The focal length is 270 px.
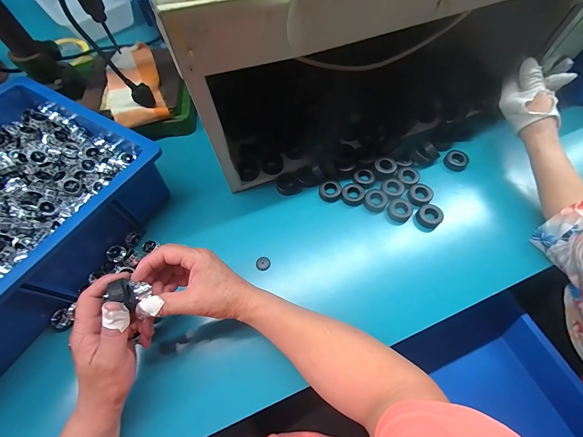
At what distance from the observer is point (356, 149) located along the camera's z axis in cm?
47.0

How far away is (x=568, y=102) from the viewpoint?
1.837 feet

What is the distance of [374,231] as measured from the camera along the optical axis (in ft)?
1.599

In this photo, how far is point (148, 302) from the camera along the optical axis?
28.7 centimetres

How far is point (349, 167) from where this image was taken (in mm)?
463

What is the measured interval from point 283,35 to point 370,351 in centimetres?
33.8

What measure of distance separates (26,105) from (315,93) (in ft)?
1.816

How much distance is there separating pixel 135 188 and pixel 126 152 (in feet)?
0.261

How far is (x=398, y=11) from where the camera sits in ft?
0.973

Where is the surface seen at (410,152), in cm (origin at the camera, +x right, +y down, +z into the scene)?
(21.2, -11.7, 48.0)

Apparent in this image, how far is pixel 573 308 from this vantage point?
51.8cm

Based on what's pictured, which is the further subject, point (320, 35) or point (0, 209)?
point (0, 209)

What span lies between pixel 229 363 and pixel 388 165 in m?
0.391

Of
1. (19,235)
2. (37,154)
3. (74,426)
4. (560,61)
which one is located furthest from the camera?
(560,61)

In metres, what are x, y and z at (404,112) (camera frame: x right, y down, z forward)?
(0.211, -0.198, 0.501)

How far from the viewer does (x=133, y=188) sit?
1.261 feet

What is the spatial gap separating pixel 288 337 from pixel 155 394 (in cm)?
19.1

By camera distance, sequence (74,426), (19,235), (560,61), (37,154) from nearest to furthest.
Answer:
(74,426)
(19,235)
(37,154)
(560,61)

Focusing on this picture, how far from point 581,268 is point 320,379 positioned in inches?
15.13

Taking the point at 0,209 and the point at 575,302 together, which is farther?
the point at 575,302

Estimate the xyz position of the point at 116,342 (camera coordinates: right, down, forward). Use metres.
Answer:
(-0.176, 0.124, 0.269)

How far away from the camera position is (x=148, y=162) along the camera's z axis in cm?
38.3

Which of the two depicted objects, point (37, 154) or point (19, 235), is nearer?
point (19, 235)
